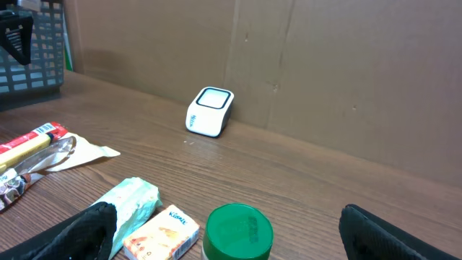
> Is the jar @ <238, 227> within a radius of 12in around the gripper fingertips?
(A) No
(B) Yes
B
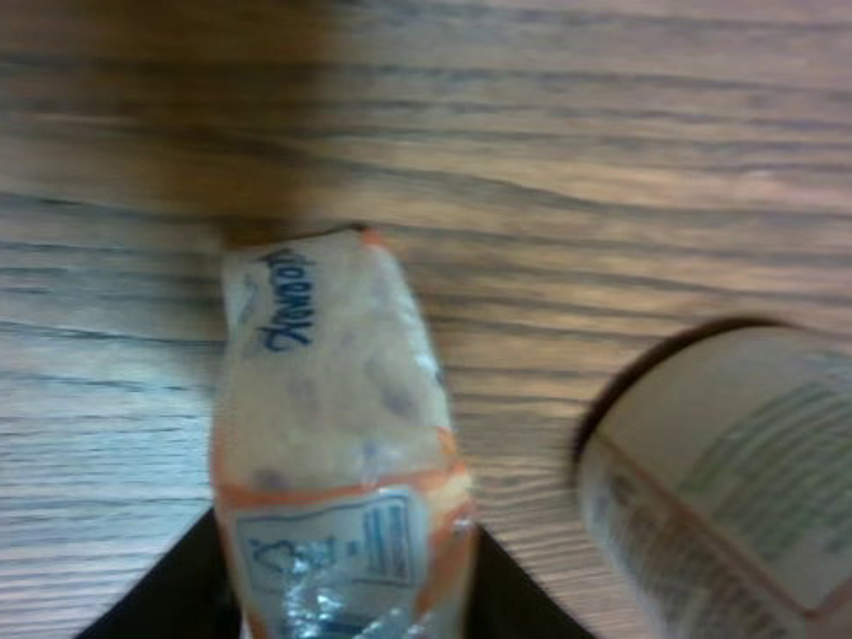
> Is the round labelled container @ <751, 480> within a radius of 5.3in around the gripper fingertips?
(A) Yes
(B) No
A
